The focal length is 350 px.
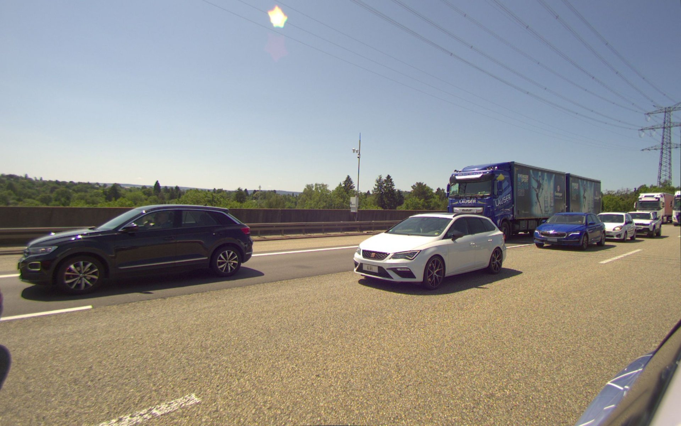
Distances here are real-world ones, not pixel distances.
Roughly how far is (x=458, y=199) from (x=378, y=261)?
496 inches

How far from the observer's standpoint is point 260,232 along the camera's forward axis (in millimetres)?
18014

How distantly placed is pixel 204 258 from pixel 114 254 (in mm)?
1608

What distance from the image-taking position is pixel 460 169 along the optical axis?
61.0ft

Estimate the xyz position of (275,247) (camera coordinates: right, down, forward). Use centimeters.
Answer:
(-233, 142, 1356)

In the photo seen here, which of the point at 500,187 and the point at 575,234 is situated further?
the point at 500,187

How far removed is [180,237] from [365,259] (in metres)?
3.73

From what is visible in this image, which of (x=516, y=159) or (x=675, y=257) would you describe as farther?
(x=516, y=159)

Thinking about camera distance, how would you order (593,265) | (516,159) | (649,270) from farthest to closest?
(516,159) → (593,265) → (649,270)

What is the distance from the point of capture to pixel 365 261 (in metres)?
6.97

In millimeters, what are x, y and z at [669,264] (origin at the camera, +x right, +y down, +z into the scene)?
(9455, 1508, 9984)

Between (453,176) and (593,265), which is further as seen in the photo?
(453,176)

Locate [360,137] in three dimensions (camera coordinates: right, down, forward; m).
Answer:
(1.53, -4.27, 21.93)

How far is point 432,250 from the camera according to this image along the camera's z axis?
21.7 feet

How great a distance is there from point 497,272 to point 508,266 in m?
1.19

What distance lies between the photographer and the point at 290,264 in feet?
30.3

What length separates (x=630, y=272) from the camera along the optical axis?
8582mm

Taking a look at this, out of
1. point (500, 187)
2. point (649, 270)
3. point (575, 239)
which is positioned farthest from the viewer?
point (500, 187)

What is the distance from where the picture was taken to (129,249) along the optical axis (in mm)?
6460

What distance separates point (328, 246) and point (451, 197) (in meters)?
7.86

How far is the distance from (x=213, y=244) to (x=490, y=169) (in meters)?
14.0

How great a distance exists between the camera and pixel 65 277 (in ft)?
19.2

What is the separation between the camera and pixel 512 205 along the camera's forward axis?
1772 centimetres
